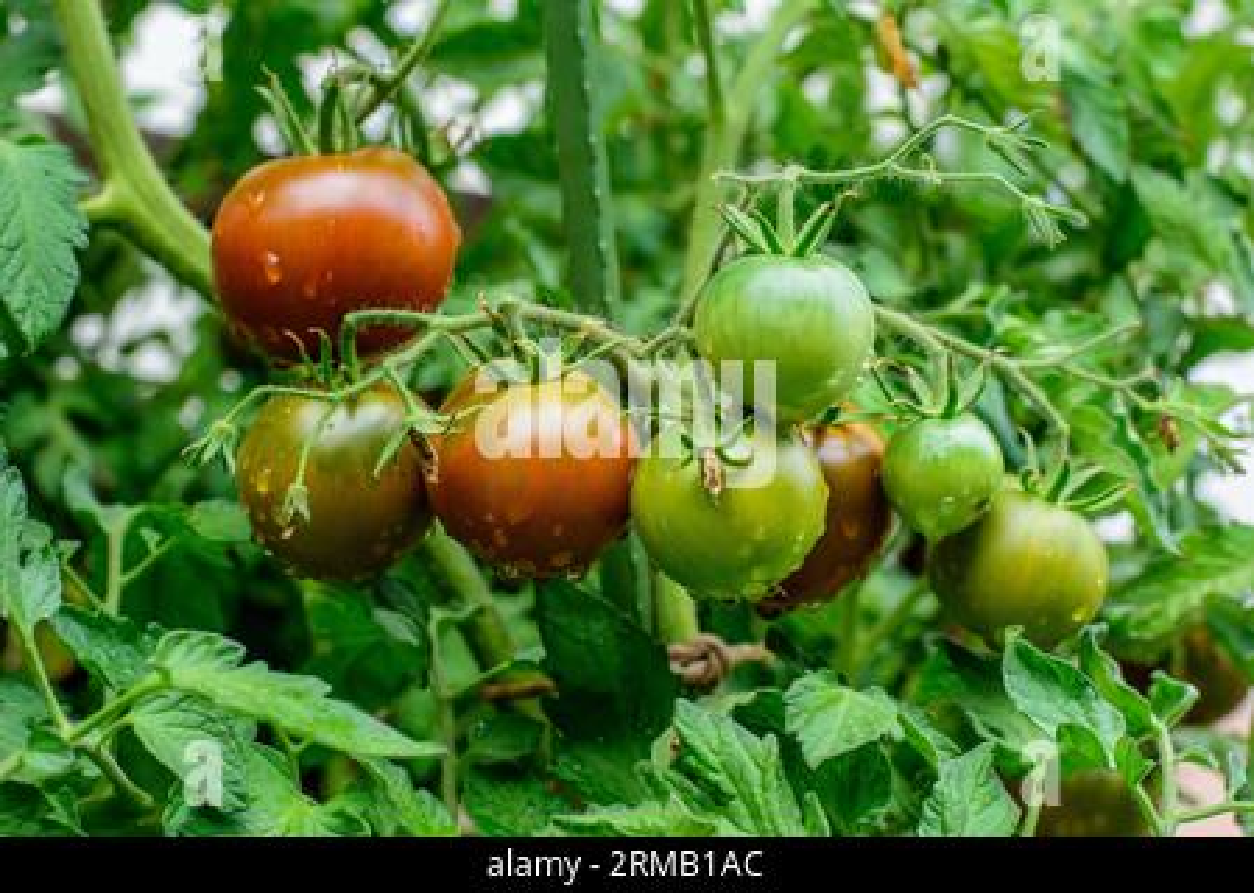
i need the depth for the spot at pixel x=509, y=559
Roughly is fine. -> The depth is 74 centimetres.
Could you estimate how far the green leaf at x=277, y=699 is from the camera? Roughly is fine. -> About 67 centimetres.
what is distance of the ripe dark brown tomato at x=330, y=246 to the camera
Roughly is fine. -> Somewhere near 75 centimetres.
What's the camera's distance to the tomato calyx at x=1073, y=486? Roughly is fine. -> 79 centimetres.
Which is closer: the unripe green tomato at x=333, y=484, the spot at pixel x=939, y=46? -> The nearer one is the unripe green tomato at x=333, y=484.
